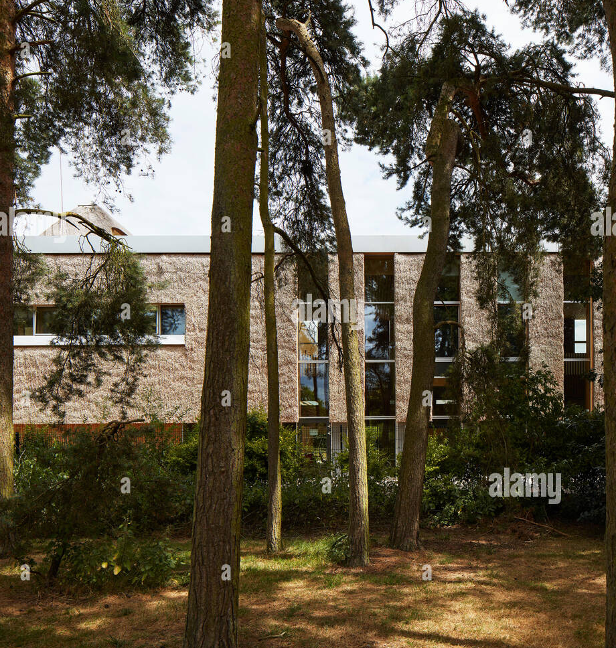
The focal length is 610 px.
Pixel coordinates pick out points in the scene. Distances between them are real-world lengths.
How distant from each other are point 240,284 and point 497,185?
7129mm

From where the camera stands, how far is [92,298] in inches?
466

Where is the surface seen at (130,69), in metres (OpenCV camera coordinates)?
(-2.97, -4.26, 10.42)

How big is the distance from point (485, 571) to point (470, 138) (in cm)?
725

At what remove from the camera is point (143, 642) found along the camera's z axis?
20.0 feet

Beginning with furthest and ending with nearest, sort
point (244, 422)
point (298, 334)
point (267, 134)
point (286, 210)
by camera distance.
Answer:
point (298, 334)
point (286, 210)
point (267, 134)
point (244, 422)

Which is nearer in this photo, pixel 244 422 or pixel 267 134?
pixel 244 422

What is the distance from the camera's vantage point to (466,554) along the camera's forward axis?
396 inches

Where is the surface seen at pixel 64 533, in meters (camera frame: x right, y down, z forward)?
(-3.20, 2.76, 8.02)

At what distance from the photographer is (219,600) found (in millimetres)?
5249

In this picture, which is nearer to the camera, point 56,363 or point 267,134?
point 267,134

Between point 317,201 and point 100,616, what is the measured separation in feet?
24.8

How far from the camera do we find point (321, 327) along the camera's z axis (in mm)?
19081

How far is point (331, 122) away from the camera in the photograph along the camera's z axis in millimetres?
9568

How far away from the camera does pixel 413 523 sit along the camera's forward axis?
10.1 metres

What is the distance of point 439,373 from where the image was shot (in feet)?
65.8

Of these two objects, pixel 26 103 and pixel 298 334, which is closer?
pixel 26 103

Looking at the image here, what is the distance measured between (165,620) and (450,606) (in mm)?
3363

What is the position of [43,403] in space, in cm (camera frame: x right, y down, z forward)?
(-529, 161, 1233)

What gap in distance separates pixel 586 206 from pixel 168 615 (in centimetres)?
976

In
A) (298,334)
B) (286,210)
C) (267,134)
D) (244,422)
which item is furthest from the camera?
(298,334)

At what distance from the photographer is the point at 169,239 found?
2092 centimetres

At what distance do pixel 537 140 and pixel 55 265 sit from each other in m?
15.9
